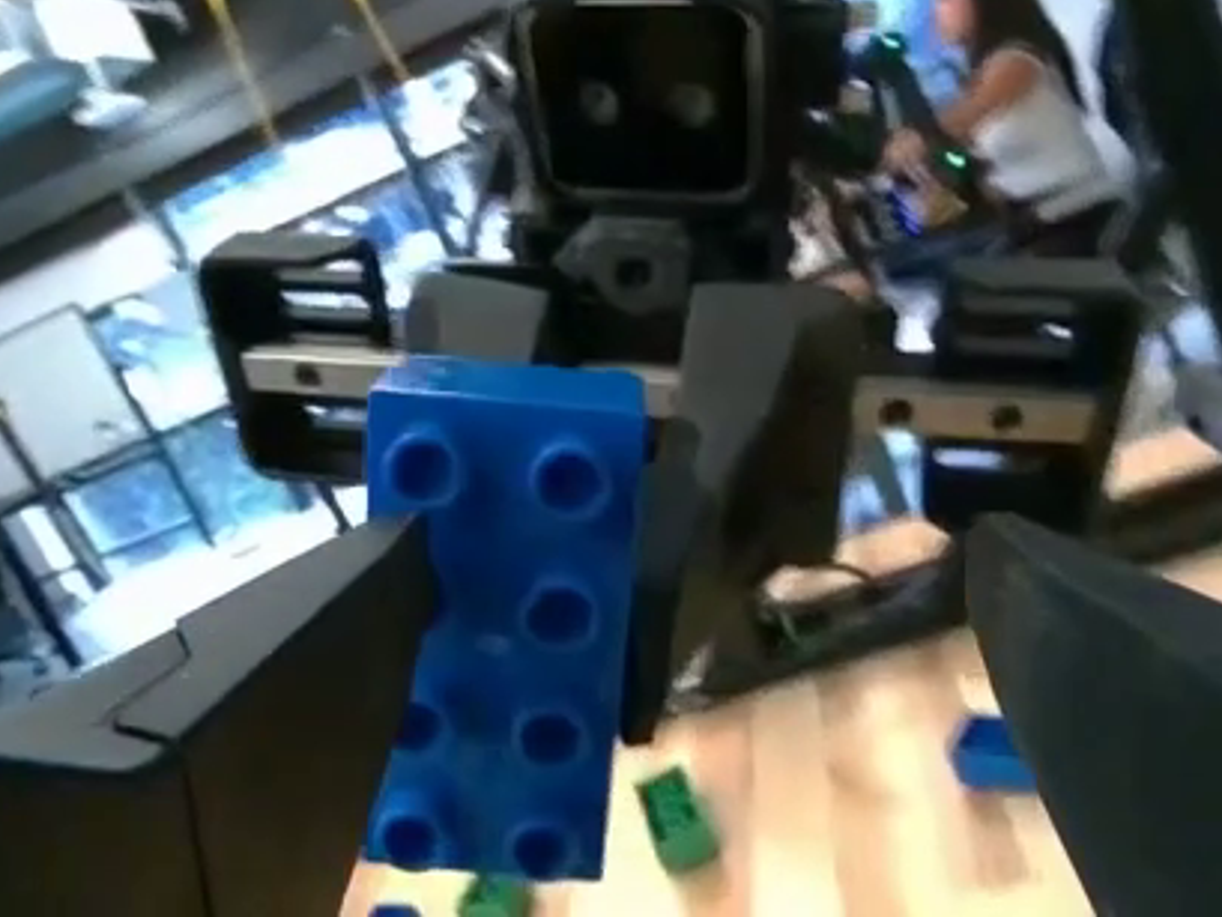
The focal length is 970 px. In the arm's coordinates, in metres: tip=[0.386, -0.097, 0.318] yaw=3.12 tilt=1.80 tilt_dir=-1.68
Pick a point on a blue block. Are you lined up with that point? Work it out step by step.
Blue block: pixel (503, 440)
Where the gripper would land, going straight down: (704, 556)
Error right in the picture ≈ -0.017 m
Error up in the picture ≈ 0.002 m
Picture right, in the arm's axes = (cos(yaw), sin(yaw)) = (cos(3.12), sin(3.12)) = (-1.000, 0.022)
Picture up, in the arm's axes = (-sin(yaw), cos(yaw)) = (-0.022, -1.000)
Move = error right * picture right + error up * picture up = -0.017 * (-1.000, 0.022) + 0.002 * (-0.022, -1.000) = (0.017, -0.002) m
Target = tip + move = (0.386, -0.097) + (0.017, -0.002) = (0.403, -0.099) m
Distance to move = sqrt(0.017^2 + (-0.002)^2) = 0.017 m
Lined up (within 0.02 m)? 0.017 < 0.02, so yes
